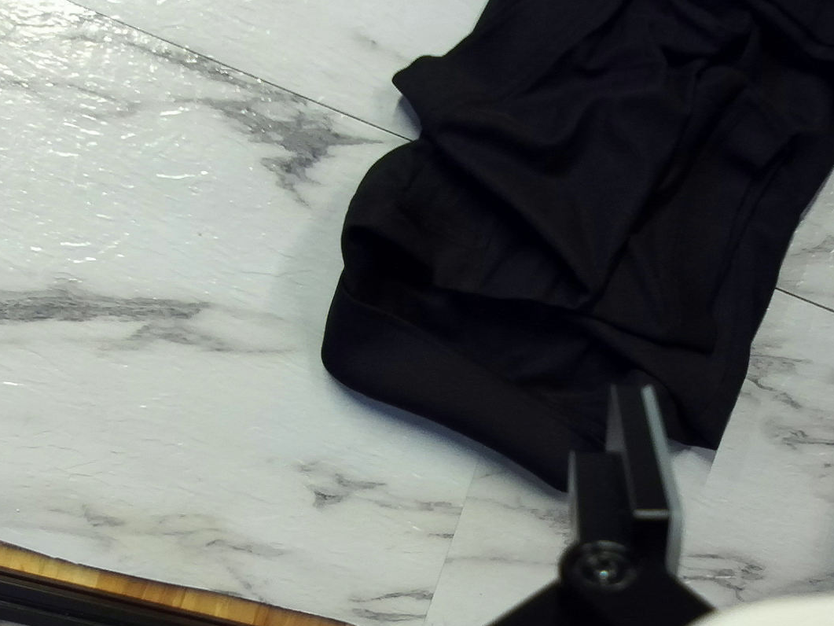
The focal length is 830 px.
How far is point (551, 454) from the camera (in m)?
0.47
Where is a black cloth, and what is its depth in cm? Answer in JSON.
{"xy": [641, 104], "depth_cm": 45.3}
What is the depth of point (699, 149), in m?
0.48
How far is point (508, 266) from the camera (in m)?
0.45
